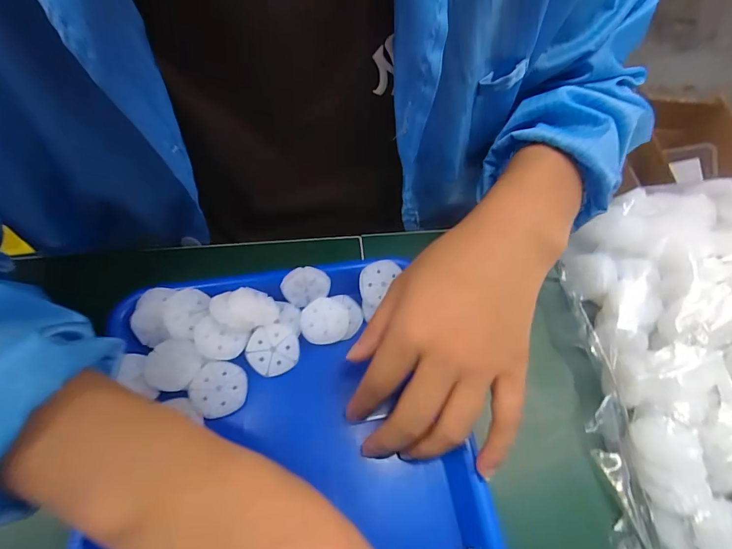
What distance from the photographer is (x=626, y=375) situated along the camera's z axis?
11.08 inches

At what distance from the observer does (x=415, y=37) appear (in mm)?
221

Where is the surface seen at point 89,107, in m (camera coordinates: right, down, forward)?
(-0.163, -0.099, 0.228)

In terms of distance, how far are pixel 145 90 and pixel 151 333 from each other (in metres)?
0.17

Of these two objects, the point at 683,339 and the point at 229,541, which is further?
the point at 683,339

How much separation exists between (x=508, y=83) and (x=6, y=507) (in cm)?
38.2

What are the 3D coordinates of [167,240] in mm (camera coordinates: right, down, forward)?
(-179, -30, 347)

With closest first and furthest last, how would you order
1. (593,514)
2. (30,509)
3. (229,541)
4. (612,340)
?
(229,541) → (30,509) → (593,514) → (612,340)

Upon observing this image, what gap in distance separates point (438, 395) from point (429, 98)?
0.601 feet

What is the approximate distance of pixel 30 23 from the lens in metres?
0.19

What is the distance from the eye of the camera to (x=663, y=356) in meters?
0.28

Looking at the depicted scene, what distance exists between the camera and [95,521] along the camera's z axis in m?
0.18

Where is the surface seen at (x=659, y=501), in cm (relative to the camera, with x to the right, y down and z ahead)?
(18.7, 14.4, 24.6)

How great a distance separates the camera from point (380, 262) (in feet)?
1.03

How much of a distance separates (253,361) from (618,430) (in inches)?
10.66

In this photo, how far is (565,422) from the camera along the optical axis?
1.000ft

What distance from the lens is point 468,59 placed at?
24.9 centimetres

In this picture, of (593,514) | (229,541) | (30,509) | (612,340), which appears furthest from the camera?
(612,340)

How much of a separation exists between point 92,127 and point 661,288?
42.3 cm

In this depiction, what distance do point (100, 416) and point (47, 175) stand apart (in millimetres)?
163

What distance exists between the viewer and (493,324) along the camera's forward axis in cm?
22.1

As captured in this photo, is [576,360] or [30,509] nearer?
[30,509]
